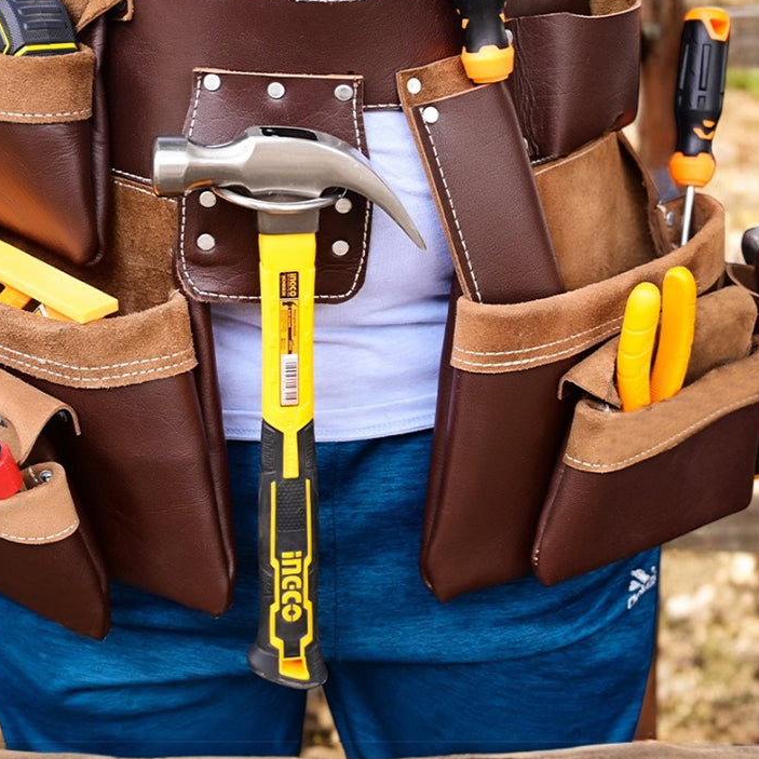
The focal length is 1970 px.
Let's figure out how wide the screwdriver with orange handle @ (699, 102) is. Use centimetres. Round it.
About 3 cm, judging by the image.

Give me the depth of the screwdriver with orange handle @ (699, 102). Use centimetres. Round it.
The depth is 126 cm.

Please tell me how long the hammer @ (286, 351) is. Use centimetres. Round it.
I'd put the hammer @ (286, 351) at 32 cm.

